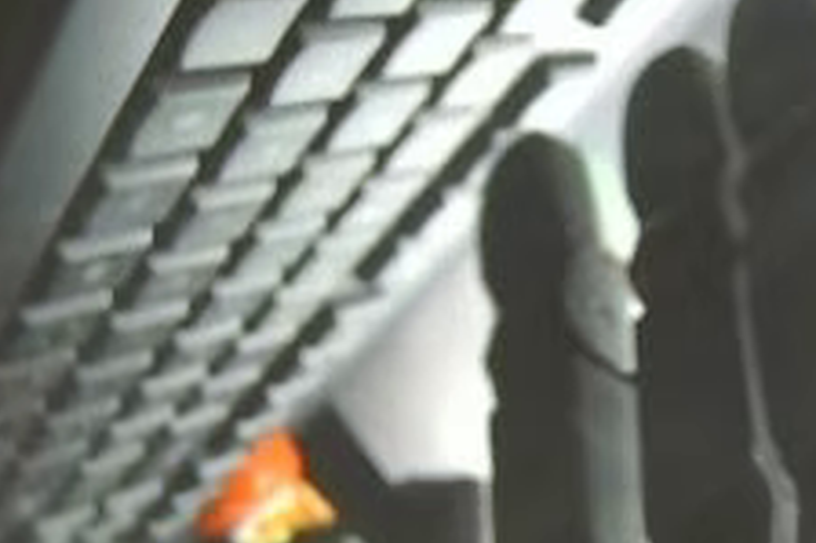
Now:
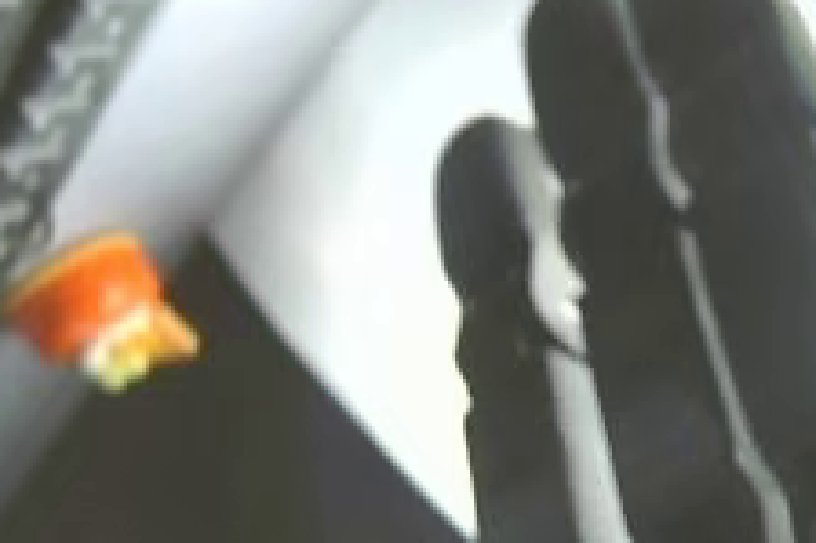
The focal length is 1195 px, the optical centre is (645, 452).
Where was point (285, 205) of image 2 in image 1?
[410, 378]
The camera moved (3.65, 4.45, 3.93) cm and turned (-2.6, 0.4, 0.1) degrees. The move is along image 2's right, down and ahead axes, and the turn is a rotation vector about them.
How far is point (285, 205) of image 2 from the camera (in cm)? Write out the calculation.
Same point in image 1: (410, 378)
Lens distortion: small
Without the rotation = (410, 378) rotated by (2.6, -0.4, -0.1) degrees = (400, 324)
Parallax in y = 324 - 205 = 119 px
Pixels from centre = 324 - 452 = -128 px
Depth = (focal length * move down - pixels from centre * move ahead) / parallax = (1195 * 4.45 - (-128) * 3.93) / 119 = (5317.75 - (-503.04)) / 119 = 5820.79 / 119 = 48.9 cm
